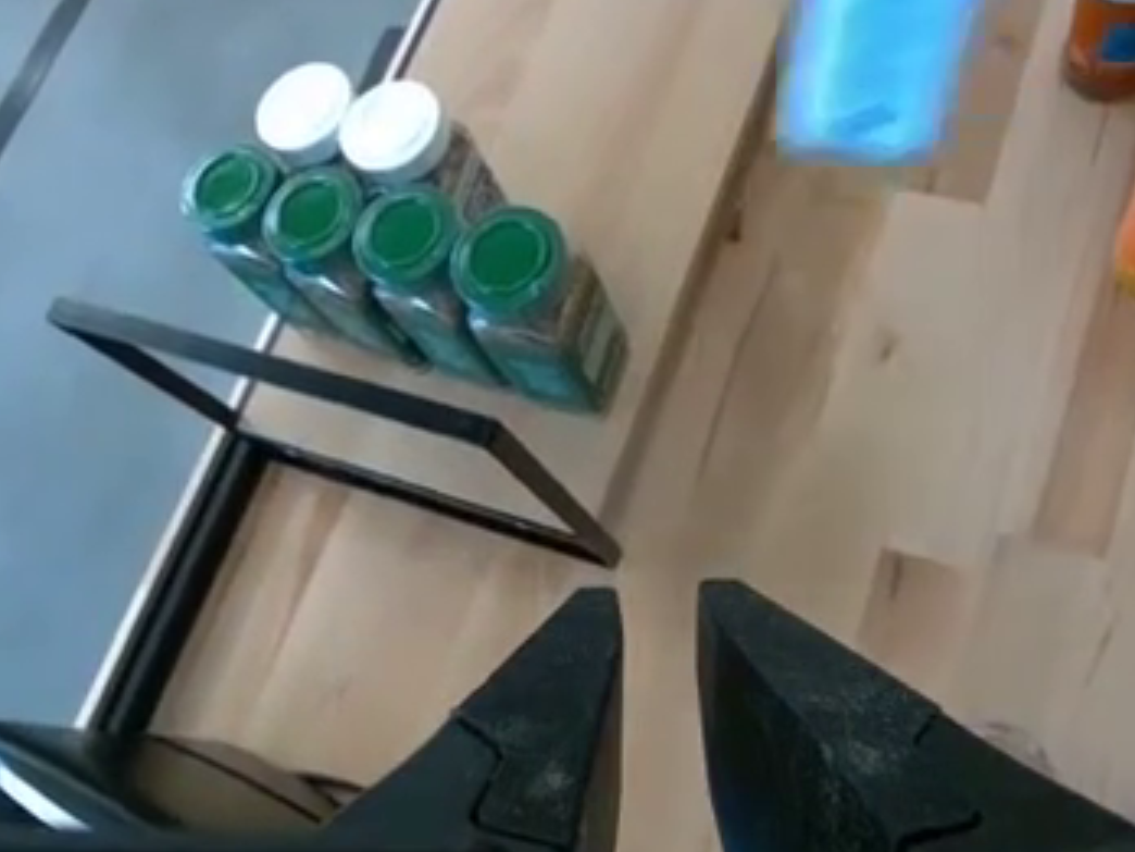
Could you tell me the width of the green-topped jar located at <546, 324>, in m? Number only.
0.056
